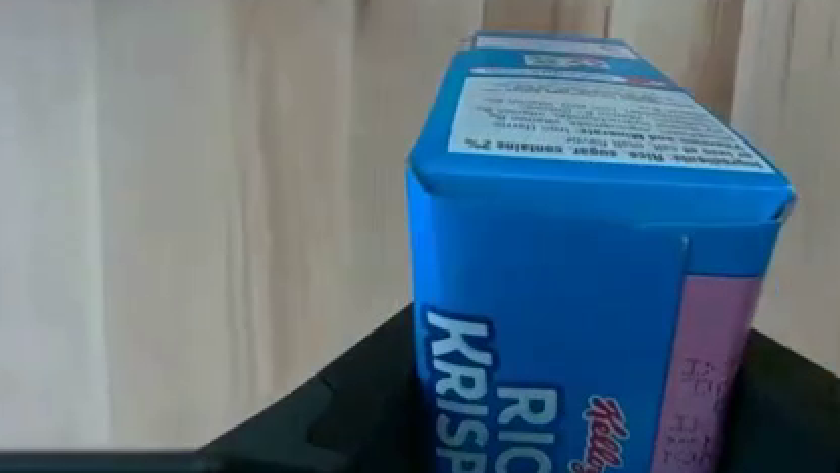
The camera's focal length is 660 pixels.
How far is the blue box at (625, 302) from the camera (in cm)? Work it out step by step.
Physical size ≈ 3.6 cm
Endpoints: (412, 302), (756, 302)
Size in pixels = 756 − 412 = 344 px
Distance = focal length × physical size / size in pixels = 660 × 3.6 / 344 = 6.9 cm
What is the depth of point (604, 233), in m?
0.064
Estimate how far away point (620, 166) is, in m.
0.067
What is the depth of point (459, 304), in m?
0.067
